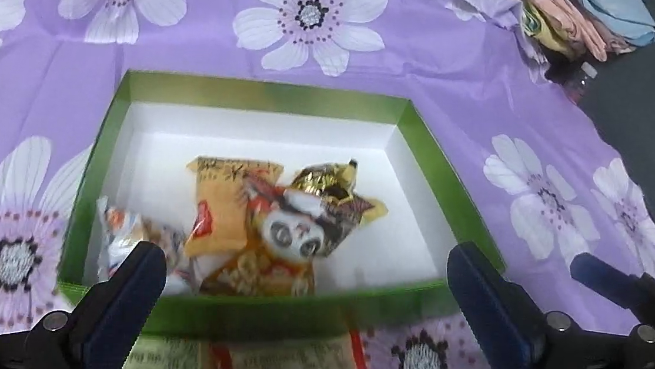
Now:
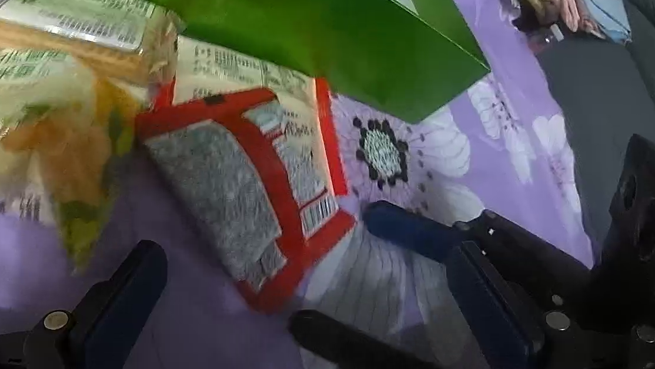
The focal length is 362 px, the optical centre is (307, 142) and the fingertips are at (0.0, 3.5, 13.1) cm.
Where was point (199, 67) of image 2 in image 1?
out of view
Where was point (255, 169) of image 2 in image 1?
out of view
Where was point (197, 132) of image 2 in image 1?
out of view
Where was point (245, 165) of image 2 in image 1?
out of view
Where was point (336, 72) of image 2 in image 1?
[369, 314]
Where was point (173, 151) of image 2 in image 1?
out of view
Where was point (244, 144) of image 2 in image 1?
out of view
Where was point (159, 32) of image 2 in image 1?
out of view
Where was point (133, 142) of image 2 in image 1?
out of view
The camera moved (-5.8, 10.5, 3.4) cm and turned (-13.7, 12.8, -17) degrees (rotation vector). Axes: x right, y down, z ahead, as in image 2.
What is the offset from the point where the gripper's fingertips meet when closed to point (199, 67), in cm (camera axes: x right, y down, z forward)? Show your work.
Match in image 1: out of view, so can't triangulate
Estimated depth ~ 15.0 cm
Right of the camera ~ -4.7 cm
Down from the camera ~ -3.2 cm
From the fingertips = (right, down, depth) - fingertips = (-4.7, -3.2, 15.0) - (0.0, 3.5, 13.1) = (-4.7, -6.7, 1.9) cm
If I closed now, would that point be between the fingertips? no
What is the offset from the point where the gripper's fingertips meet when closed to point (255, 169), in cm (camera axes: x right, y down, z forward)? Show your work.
Match in image 1: out of view, so can't triangulate
Estimated depth ~ 12.4 cm
Right of the camera = (x - centre x) * depth / focal length = (255 - 307) * 12.4 / 362 = -1.8 cm
Down from the camera = (y - centre y) * depth / focal length = (169 - 142) * 12.4 / 362 = 0.9 cm
From the fingertips = (right, down, depth) - fingertips = (-1.8, 0.9, 12.4) - (0.0, 3.5, 13.1) = (-1.8, -2.6, -0.7) cm
If I closed now, would that point be between the fingertips? no
